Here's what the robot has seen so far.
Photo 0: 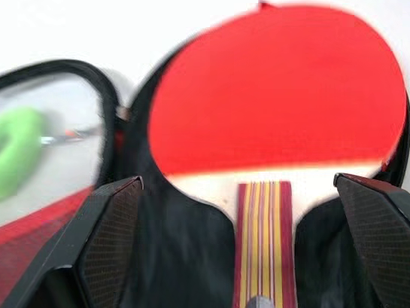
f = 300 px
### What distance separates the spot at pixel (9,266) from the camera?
17.3cm

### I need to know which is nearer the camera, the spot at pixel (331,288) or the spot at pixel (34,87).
the spot at pixel (331,288)

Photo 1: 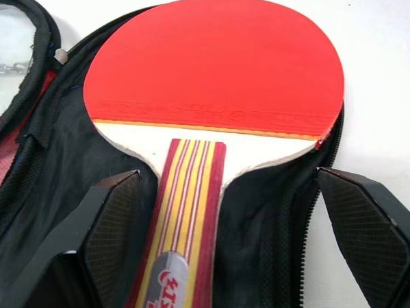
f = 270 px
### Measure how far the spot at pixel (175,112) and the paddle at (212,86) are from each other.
2.6cm

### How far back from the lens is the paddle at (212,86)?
14.9cm

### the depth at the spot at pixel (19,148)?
14.1cm

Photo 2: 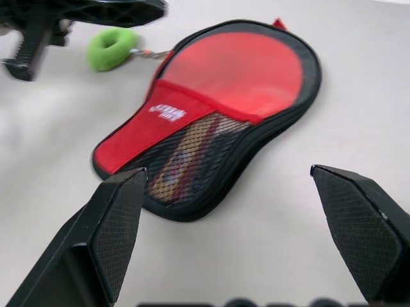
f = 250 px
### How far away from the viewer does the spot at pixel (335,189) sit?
8.6cm

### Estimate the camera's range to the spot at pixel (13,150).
25.7cm

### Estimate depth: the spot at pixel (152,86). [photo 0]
22.9cm

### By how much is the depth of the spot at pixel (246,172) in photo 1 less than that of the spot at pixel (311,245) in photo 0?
2.1cm

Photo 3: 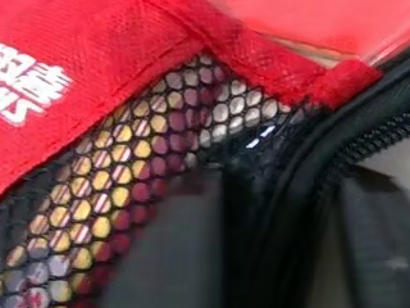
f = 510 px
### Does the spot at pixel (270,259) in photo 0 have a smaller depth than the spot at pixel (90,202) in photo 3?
no

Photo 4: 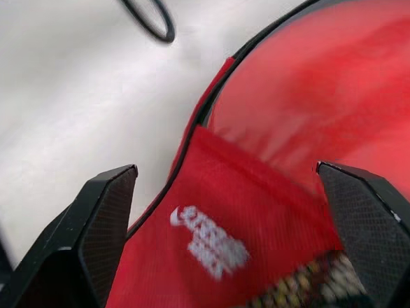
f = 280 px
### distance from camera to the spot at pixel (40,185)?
19.2cm

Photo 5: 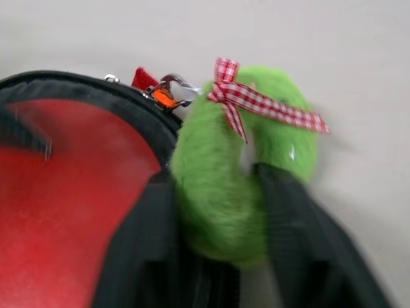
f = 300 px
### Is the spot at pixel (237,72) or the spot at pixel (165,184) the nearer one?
the spot at pixel (165,184)

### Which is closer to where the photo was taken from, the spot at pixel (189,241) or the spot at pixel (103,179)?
the spot at pixel (189,241)

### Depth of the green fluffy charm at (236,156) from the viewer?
9.0cm

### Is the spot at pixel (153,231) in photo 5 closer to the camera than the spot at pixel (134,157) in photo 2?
yes

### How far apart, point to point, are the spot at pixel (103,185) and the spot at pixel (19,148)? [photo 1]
9.4cm

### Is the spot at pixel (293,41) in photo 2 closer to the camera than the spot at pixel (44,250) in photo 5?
no

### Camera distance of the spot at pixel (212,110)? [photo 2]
24.1cm

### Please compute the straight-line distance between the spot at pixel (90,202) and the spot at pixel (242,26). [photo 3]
4.4cm

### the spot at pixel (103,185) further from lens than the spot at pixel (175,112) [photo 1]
no

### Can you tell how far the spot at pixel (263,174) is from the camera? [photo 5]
8.9cm

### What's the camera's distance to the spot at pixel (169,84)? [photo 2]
27.0cm

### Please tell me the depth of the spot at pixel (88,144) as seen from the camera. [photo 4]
20.0cm

